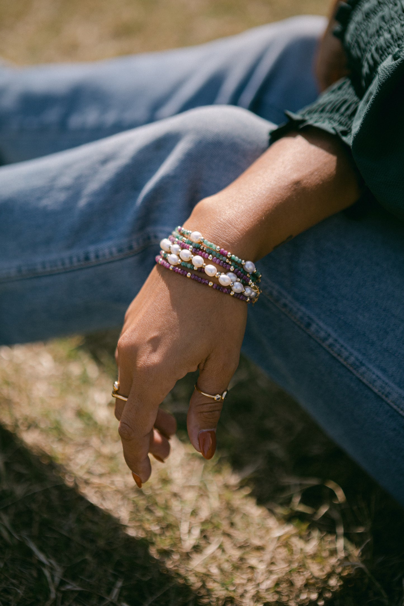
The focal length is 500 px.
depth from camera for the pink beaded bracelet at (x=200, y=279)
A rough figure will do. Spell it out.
two hundred eighty-six millimetres
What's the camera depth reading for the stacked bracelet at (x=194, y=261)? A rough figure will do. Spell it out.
two hundred eighty-three millimetres
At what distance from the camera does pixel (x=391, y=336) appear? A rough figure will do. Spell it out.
three hundred seventeen millimetres
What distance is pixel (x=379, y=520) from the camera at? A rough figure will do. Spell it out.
four hundred thirteen millimetres
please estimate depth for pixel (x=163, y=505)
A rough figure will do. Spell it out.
four hundred eighteen millimetres
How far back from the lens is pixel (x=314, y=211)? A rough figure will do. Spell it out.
three hundred eleven millimetres
